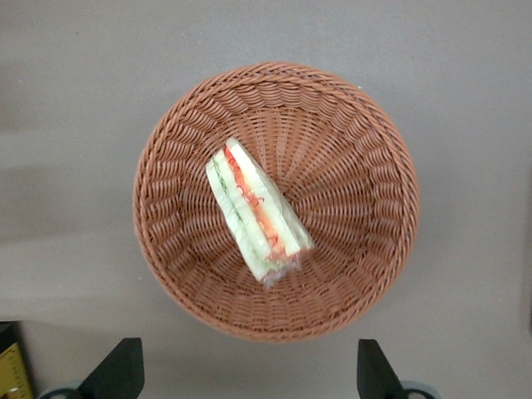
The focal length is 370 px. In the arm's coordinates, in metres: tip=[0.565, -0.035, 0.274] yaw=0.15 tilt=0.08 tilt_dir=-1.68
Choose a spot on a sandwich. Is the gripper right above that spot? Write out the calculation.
Sandwich: at (256, 213)
Going straight down, the gripper lands at: (268, 246)
Error right in the picture ≈ -0.012 m
Error up in the picture ≈ 0.024 m
Picture right, in the arm's axes = (cos(yaw), sin(yaw)) = (cos(0.15), sin(0.15)) = (0.989, 0.149)
Picture up, in the arm's axes = (-sin(yaw), cos(yaw)) = (-0.149, 0.989)
Move = error right × picture right + error up × picture up = -0.012 × (0.989, 0.149) + 0.024 × (-0.149, 0.989) = (-0.015, 0.022) m
Goal = tip + move = (0.565, -0.035) + (-0.015, 0.022) = (0.550, -0.013) m
Length of the move = √((-0.015)² + 0.022²) = 0.027 m
Lined up (within 0.02 m)? 0.027 ≥ 0.02, so no
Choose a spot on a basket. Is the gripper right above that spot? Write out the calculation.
Basket: at (353, 138)
Going straight down, the gripper lands at: (268, 246)
Error right in the picture ≈ 0.087 m
Error up in the picture ≈ 0.088 m
Picture right, in the arm's axes = (cos(yaw), sin(yaw)) = (cos(0.15), sin(0.15)) = (0.989, 0.149)
Picture up, in the arm's axes = (-sin(yaw), cos(yaw)) = (-0.149, 0.989)
Move = error right × picture right + error up × picture up = 0.087 × (0.989, 0.149) + 0.088 × (-0.149, 0.989) = (0.073, 0.100) m
Goal = tip + move = (0.565, -0.035) + (0.073, 0.100) = (0.638, 0.065) m
Length of the move = √(0.073² + 0.100²) = 0.124 m
Lined up (within 0.02 m)? 0.124 ≥ 0.02, so no
